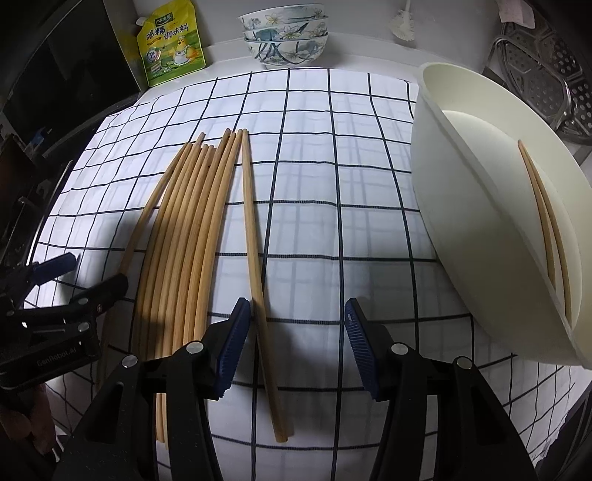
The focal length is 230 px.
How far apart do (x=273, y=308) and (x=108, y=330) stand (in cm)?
13.4

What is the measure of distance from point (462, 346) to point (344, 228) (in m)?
0.12

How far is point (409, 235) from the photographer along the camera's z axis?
0.470ft

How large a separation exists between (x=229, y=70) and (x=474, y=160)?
37.9 cm

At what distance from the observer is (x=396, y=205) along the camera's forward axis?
15.3cm

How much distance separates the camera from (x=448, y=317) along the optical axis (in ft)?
0.39

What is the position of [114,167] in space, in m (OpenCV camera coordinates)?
(-0.215, -0.101, 0.190)

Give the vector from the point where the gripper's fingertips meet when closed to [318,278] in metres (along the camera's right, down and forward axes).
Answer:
(0.011, -0.021, 0.005)

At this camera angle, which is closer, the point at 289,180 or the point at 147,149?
the point at 289,180

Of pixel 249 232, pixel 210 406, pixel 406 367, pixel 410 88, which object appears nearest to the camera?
pixel 406 367

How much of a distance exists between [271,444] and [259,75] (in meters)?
0.35

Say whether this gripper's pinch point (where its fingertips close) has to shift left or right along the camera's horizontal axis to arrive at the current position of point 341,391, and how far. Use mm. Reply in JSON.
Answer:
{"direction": "right", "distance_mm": 24}

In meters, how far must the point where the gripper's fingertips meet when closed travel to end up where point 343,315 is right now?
0.03

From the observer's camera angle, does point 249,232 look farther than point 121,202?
No

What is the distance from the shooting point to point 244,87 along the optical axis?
0.703 feet

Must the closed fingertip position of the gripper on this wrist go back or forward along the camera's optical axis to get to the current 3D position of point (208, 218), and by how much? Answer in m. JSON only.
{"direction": "forward", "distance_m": 0.022}

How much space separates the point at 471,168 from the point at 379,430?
0.14 metres

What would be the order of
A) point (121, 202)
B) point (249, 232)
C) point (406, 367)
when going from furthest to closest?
point (121, 202), point (249, 232), point (406, 367)

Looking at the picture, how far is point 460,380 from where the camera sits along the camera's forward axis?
0.05 metres

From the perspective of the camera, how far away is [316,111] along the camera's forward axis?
0.20 meters

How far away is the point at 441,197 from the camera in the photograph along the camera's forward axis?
0.331 feet

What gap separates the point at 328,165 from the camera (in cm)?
16.8

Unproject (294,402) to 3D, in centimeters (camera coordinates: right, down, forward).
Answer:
(-0.1, 8.3, 10.7)

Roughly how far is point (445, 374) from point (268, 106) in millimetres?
261

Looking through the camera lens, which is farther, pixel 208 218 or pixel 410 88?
pixel 410 88

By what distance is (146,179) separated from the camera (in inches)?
6.94

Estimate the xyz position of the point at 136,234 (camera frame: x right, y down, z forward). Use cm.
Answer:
(-13.0, -1.5, 15.2)
